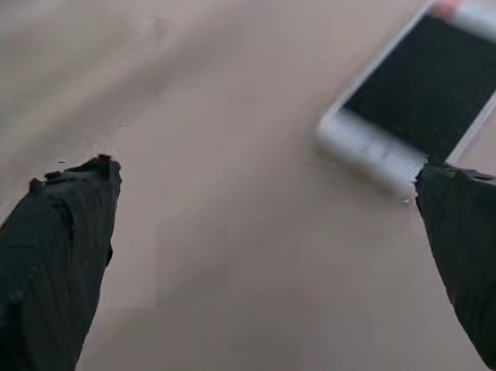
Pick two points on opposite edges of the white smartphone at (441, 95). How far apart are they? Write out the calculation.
True size: about 5.6 cm
Endpoints: (386, 49), (478, 127)
Apparent size = sqrt((478 - 386)^2 + (127 - 49)^2) = 121 px
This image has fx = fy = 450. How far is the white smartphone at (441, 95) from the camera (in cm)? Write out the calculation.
Distance = focal length * true size / apparent size = 450 * 5.6 / 121 = 20.8 cm
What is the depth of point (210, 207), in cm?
17.5
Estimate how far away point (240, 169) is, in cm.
18.6
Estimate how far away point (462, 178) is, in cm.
8.4
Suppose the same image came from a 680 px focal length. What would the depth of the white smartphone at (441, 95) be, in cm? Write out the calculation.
Distance = focal length * true size / apparent size = 680 * 5.6 / 121 = 31.5 cm
